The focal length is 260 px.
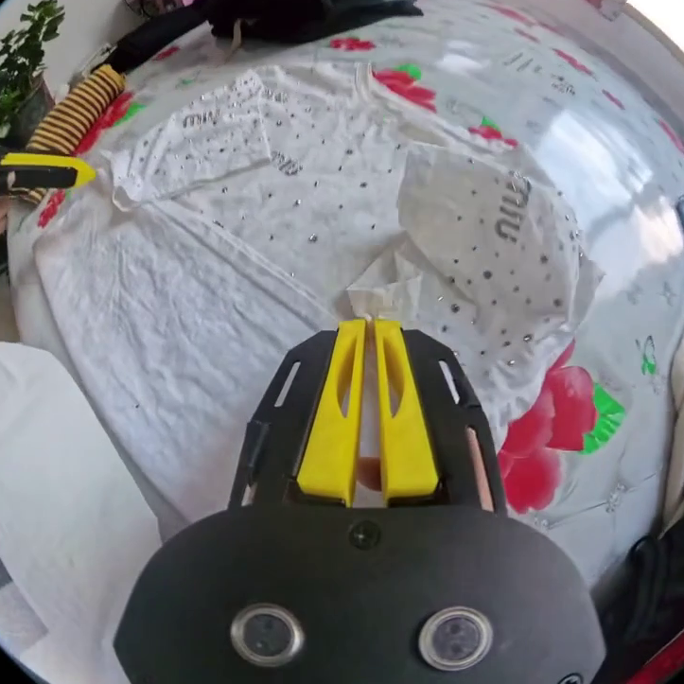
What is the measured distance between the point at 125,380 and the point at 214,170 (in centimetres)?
23.3

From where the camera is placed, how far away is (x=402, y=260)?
0.202m

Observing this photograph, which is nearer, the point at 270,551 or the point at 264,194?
the point at 270,551

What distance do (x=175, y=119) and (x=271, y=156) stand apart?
7.73 inches

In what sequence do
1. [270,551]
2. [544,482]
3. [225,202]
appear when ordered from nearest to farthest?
[270,551], [544,482], [225,202]

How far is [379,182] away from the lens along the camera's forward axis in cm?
22.3

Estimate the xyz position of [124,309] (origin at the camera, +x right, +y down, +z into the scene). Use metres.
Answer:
(-0.219, -0.029, 0.213)

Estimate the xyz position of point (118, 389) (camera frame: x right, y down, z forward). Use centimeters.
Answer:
(-21.7, 4.8, 20.3)

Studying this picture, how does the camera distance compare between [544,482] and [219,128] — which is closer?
[544,482]

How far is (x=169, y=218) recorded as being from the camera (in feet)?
0.733

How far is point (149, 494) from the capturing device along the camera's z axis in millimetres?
186

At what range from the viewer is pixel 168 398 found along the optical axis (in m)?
0.199

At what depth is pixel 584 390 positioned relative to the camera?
0.185 metres

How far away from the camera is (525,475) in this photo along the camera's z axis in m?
0.178

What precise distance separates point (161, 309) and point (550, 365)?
0.354 meters

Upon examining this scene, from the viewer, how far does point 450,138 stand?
231mm

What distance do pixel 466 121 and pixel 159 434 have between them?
484 mm

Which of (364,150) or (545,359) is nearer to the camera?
(545,359)

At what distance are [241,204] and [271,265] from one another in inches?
3.03

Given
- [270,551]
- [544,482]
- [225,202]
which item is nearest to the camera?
[270,551]

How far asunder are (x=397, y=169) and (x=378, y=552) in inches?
11.18

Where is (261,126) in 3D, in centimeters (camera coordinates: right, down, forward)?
(-9.8, -25.1, 24.0)

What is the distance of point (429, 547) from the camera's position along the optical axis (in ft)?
0.138
